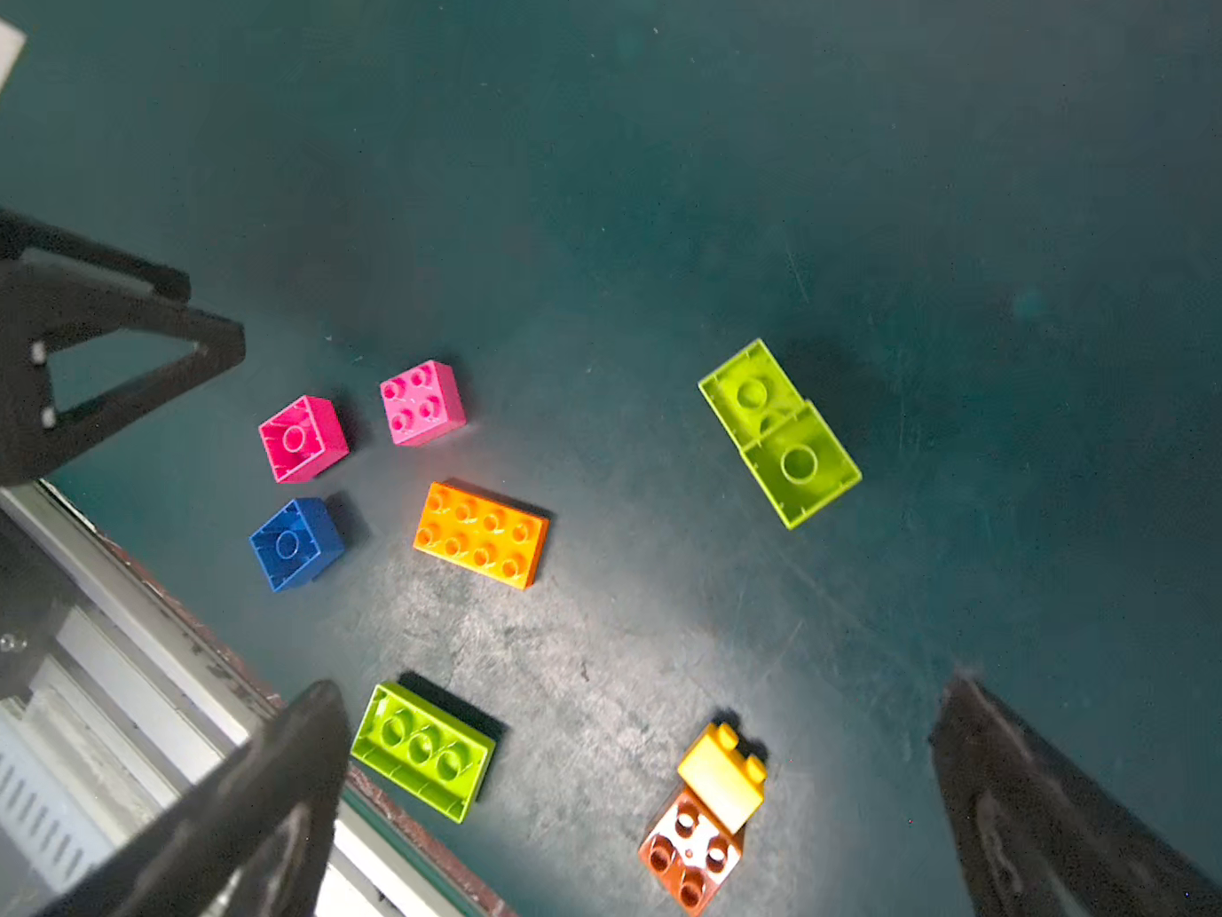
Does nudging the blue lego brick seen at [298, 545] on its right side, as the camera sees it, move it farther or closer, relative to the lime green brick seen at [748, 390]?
farther
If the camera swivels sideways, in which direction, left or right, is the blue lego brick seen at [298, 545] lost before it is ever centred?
right
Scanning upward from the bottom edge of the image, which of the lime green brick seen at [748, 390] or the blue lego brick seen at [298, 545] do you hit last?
the lime green brick
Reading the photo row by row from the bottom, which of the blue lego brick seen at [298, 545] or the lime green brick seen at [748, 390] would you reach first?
the blue lego brick
